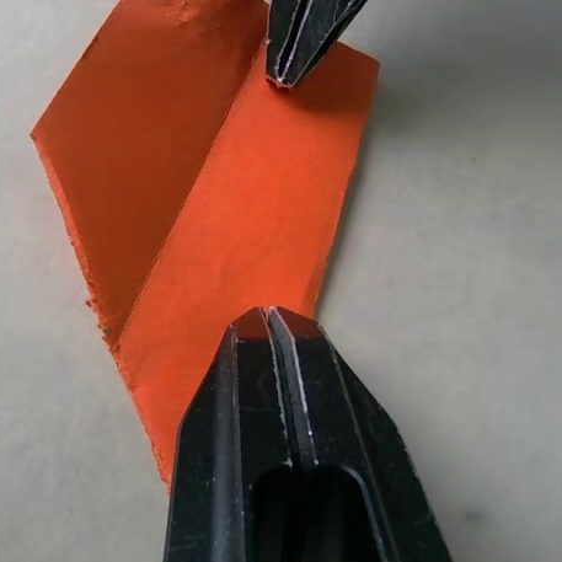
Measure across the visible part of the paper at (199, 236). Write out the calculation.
True size ~ 6.3 cm
Edges: (56, 196), (323, 271)
Apparent size = sqrt((323 - 56)**2 + (271 - 196)**2) = 277 px
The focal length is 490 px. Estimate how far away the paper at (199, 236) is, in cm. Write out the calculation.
Distance from the camera = focal length * true size / apparent size = 490 * 6.3 / 277 = 11.1 cm
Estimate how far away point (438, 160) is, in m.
0.133
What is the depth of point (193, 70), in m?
0.129
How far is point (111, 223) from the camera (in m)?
0.108
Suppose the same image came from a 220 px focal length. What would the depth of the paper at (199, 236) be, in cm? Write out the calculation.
Distance from the camera = focal length * true size / apparent size = 220 * 6.3 / 277 = 5.0 cm
